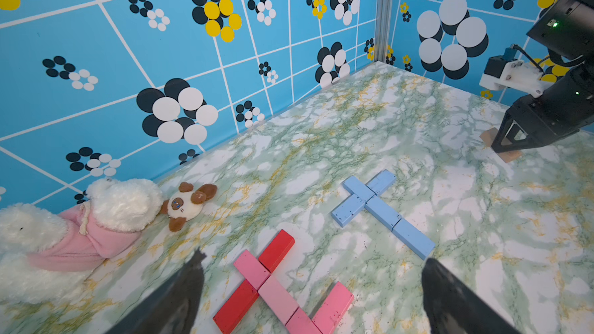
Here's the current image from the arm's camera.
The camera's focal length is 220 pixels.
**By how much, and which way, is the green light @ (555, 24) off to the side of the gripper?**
0.282 metres to the right

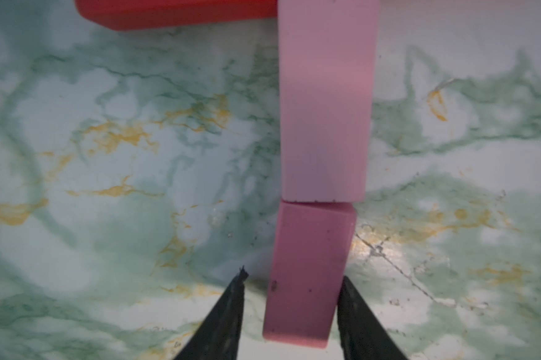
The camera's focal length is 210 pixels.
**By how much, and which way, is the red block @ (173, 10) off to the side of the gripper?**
0.035 metres to the left

